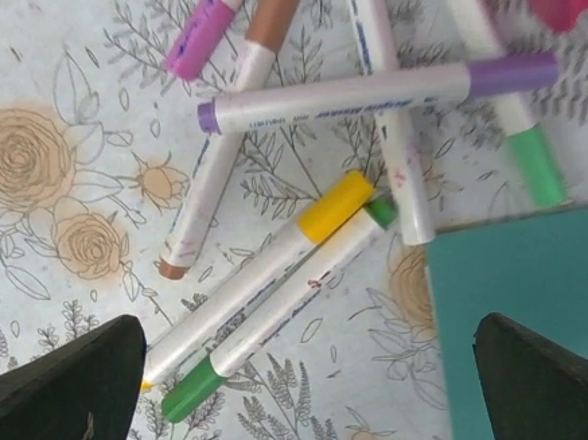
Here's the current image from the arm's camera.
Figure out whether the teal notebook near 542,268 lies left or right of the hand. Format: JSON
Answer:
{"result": "right"}
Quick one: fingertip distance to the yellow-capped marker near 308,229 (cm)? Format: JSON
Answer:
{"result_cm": 7.4}
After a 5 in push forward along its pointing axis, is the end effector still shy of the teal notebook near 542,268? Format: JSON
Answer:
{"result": false}
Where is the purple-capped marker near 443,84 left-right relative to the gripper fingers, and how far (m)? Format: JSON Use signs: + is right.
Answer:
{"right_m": 0.044}
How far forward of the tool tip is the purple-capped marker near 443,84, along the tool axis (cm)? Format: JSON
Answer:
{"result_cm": 8.6}
